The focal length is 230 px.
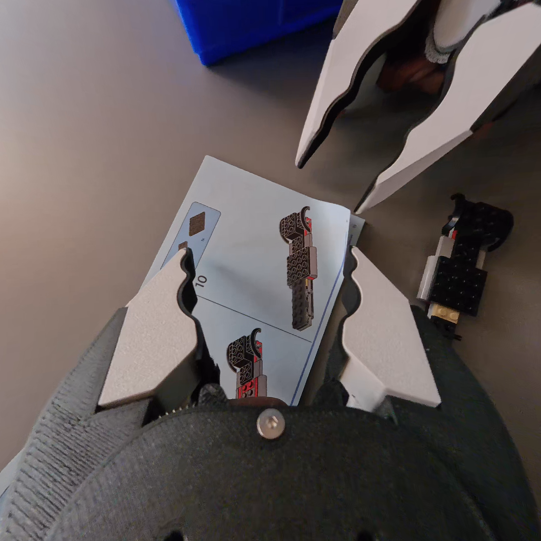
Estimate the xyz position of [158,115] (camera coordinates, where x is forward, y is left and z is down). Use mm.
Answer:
(171, 84, -116)

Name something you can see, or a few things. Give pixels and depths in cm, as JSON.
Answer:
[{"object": "black lego build", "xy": [459, 269], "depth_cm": 15.3}, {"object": "instruction booklet", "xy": [257, 263], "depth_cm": 16.0}, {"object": "worktop", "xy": [88, 175], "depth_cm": 16.2}]

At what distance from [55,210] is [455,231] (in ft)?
0.921

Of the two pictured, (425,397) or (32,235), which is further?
(32,235)

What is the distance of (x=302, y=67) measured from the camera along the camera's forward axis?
18.2 cm

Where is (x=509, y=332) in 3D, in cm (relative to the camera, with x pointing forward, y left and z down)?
(16.3, -17.2, 4.4)

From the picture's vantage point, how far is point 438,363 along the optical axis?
0.219 ft

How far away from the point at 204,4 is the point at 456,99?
0.475ft

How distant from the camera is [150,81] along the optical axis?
174mm

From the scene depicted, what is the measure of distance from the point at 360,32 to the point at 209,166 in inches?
4.46

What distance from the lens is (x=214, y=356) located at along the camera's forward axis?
0.491 feet

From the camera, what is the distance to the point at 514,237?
0.567 feet

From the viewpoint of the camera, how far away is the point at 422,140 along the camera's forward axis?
116 mm

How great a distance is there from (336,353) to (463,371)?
0.035 meters

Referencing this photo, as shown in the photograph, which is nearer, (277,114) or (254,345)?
(254,345)

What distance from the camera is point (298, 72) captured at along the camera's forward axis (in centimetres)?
18.1

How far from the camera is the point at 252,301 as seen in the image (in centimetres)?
15.6

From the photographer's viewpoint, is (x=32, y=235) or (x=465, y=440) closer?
(x=465, y=440)
